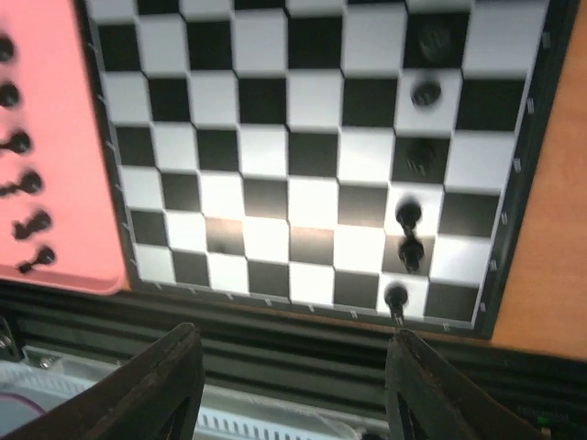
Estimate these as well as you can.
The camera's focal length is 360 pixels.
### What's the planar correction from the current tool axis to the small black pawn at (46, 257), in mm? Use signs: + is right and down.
[-231, +100]

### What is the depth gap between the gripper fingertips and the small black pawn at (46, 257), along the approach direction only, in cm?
20.3

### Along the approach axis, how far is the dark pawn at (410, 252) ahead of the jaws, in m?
0.122

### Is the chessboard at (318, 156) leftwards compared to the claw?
No.

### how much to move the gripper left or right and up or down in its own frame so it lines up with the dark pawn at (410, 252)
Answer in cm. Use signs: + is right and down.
[+6.9, +4.3]

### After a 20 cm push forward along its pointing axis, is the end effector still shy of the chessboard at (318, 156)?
No.

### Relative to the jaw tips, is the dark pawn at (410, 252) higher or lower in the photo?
Higher.

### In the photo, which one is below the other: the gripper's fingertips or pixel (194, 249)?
The gripper's fingertips.

